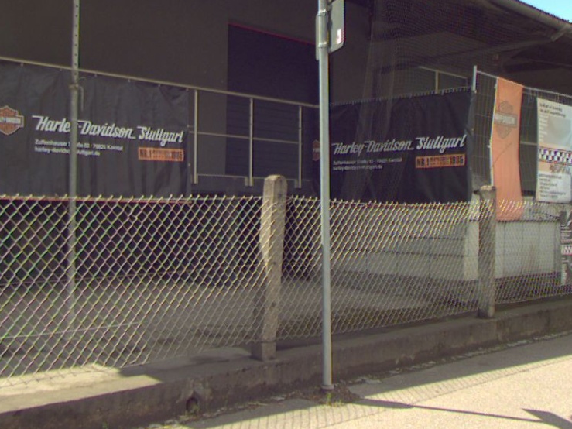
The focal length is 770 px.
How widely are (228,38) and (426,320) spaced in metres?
6.15

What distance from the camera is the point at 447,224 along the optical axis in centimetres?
985

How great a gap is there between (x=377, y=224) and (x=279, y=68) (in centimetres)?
423

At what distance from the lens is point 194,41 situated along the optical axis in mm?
11734

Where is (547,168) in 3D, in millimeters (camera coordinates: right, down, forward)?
(3631, -629, 11209)

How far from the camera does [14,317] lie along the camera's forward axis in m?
7.28

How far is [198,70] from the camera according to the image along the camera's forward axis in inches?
465

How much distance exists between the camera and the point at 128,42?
10.8 meters

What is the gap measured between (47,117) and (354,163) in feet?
14.4

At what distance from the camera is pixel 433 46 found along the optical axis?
16597 mm

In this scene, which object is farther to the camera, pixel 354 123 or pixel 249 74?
pixel 249 74

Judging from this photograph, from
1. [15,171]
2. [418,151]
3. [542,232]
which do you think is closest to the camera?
[15,171]

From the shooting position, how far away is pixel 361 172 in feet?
33.3

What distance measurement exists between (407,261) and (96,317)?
4.48 meters

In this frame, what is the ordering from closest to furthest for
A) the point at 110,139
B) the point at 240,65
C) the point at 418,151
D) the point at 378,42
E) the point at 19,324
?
the point at 19,324 → the point at 110,139 → the point at 418,151 → the point at 240,65 → the point at 378,42

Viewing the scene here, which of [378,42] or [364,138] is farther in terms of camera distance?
[378,42]

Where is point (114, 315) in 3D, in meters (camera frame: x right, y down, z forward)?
(-1.72, 0.98, 7.56)

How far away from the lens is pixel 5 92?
768 cm

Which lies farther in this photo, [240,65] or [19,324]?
[240,65]

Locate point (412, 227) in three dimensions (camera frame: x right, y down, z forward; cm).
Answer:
(161, 16, 1022)

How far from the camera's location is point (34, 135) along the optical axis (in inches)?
311

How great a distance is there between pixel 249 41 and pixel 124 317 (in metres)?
6.76

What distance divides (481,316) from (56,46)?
625 cm
